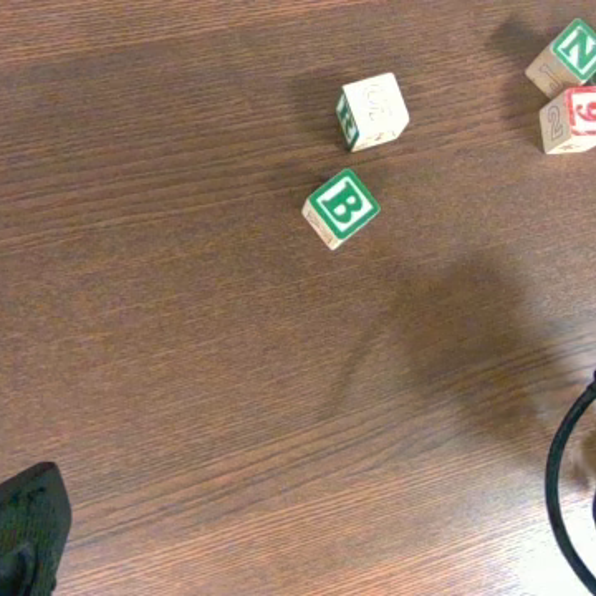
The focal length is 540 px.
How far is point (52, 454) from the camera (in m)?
0.286
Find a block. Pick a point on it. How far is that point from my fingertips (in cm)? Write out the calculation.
Where the fingertips would meet: pixel (330, 489), depth ≈ 9.5 cm
Block: pixel (373, 110), depth ≈ 29.8 cm
Forward = object depth - fingertip depth = 29.8 - 9.5 = 20.3 cm
Right of the fingertips ≈ 2.2 cm
Down from the fingertips ≈ -13.9 cm
Distance = √(forward² + right² + down²) = √(20.3² + 2.2² + (-13.9)²) = 24.7 cm
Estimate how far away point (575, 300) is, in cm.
34.0
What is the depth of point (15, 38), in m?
0.302
